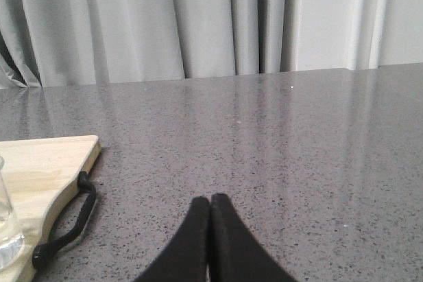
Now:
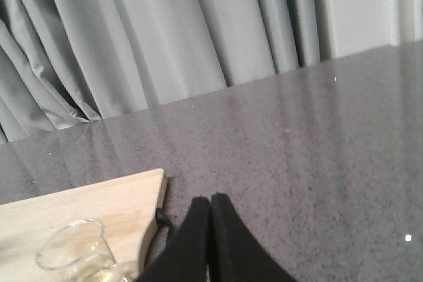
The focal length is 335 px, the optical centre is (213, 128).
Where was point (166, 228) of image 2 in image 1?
[87, 193]
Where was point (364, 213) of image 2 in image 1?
[304, 200]
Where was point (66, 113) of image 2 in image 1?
[2, 73]
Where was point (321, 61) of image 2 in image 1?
[281, 71]
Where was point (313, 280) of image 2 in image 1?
hidden
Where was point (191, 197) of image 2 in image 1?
[124, 168]
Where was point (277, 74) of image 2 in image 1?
[236, 75]
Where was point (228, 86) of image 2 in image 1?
[186, 77]
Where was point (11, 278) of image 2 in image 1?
out of view
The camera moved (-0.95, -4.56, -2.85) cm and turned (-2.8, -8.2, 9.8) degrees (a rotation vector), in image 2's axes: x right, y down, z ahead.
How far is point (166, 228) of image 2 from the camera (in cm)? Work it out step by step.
In image 1: (87, 193)
Lens distortion: small
Corrected for the turn = (87, 193) rotated by (2.8, 8.2, -9.8) degrees = (151, 189)
Parallax in y = 189 - 228 = -39 px
Pixels from centre = 189 - 128 = 61 px
Depth = (focal length × move down - pixels from centre × move ahead) / parallax = (335 × (-4.56) - 61 × (-2.85)) / (-39) = (-1527.6 - (-173.85)) / (-39) = -1353.75 / (-39) = 34.7 cm
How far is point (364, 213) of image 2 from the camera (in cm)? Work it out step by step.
In image 1: (304, 200)
Lens distortion: small
Corrected for the turn = (304, 200) rotated by (2.8, 8.2, -9.8) degrees = (367, 165)
Parallax in y = 165 - 213 = -48 px
Pixels from centre = 165 - 128 = 37 px
Depth = (focal length × move down - pixels from centre × move ahead) / parallax = (335 × (-4.56) - 37 × (-2.85)) / (-48) = (-1527.6 - (-105.45)) / (-48) = -1422.15 / (-48) = 29.6 cm
